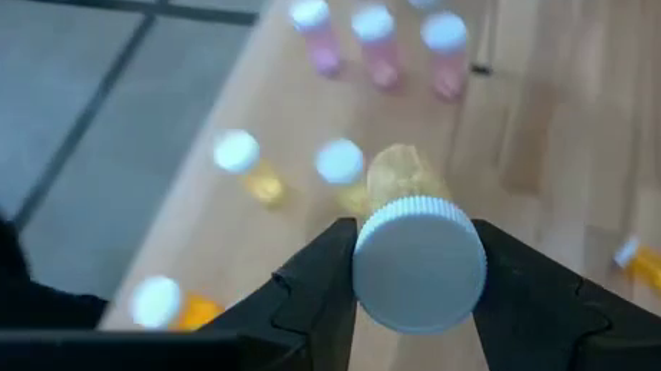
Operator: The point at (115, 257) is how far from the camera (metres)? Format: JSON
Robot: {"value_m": 1.528}
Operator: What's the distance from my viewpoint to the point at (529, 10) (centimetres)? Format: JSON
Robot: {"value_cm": 52.9}
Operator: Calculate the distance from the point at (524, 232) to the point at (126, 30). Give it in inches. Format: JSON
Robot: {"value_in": 78.8}
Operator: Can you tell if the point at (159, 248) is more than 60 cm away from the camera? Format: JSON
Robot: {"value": false}
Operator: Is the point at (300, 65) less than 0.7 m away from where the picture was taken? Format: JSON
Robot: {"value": true}
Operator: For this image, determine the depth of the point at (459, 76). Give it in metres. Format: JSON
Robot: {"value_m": 0.323}
